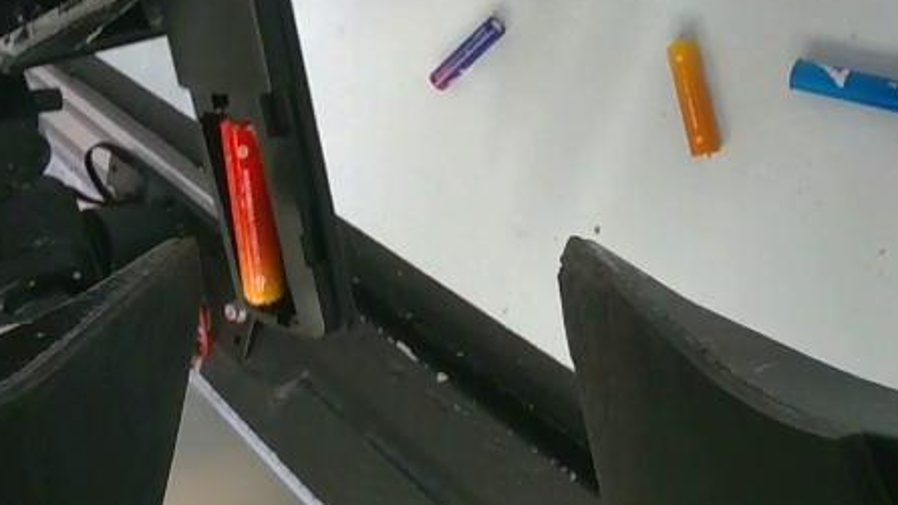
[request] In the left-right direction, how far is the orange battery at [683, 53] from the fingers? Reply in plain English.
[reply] 11.2 centimetres right to line up with the orange battery at [683, 53].
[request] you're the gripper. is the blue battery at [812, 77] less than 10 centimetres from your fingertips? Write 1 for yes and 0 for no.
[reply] 0
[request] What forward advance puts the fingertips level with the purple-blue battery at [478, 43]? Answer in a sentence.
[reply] The purple-blue battery at [478, 43] is 18.8 centimetres ahead.
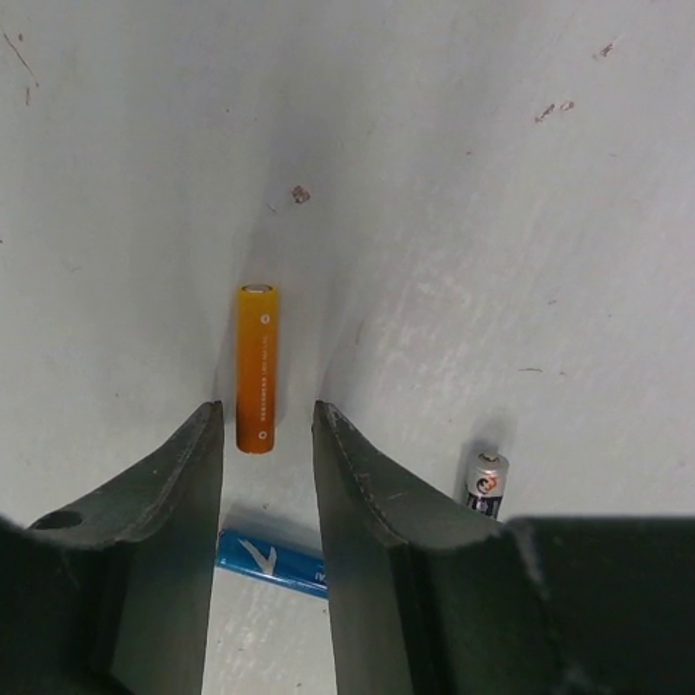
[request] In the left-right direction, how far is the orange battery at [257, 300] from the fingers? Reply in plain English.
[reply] 0.2 centimetres left to line up with the orange battery at [257, 300].
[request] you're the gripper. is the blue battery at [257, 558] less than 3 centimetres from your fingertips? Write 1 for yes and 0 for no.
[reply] 0
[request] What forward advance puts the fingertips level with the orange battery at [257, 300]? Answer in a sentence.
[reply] The orange battery at [257, 300] is 1.3 centimetres ahead.
